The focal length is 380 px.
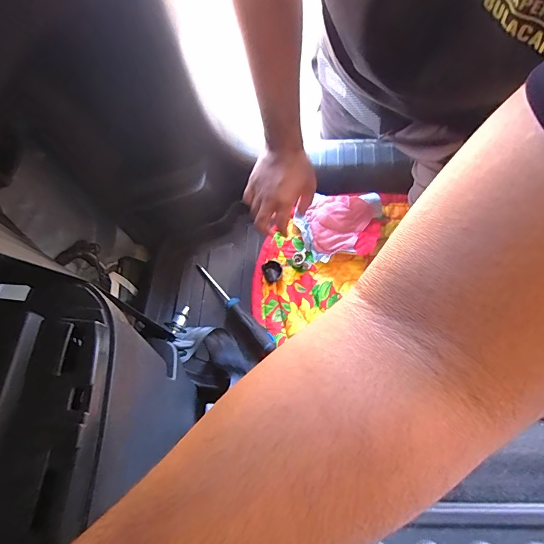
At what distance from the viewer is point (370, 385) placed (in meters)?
0.146

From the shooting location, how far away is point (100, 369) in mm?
266

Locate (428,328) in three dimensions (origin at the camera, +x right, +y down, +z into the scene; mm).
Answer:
(59, 21, 143)

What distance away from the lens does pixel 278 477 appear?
141mm

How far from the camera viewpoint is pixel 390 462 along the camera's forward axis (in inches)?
5.28

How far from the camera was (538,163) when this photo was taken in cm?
12.1

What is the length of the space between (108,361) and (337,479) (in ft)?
0.643

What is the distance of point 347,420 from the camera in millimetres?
140

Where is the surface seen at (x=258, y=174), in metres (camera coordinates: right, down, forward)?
(-0.020, -0.151, 0.589)

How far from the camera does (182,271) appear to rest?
27.03 inches

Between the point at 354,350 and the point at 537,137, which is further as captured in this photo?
the point at 354,350

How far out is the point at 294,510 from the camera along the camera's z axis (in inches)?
5.39

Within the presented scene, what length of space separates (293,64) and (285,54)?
2.1 centimetres

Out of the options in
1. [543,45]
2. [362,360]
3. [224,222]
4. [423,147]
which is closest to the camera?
[362,360]

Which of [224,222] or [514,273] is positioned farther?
[224,222]

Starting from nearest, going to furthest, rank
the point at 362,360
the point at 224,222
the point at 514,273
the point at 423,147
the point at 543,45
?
the point at 514,273 → the point at 362,360 → the point at 543,45 → the point at 423,147 → the point at 224,222

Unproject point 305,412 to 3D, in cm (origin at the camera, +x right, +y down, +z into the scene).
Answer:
(1.3, 5.4, 14.7)

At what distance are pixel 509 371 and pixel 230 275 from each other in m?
0.576

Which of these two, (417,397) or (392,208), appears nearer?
(417,397)

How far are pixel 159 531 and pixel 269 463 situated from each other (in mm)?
50

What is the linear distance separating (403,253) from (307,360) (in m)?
0.060

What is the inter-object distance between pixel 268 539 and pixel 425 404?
0.246ft

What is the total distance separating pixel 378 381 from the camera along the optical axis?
146 millimetres
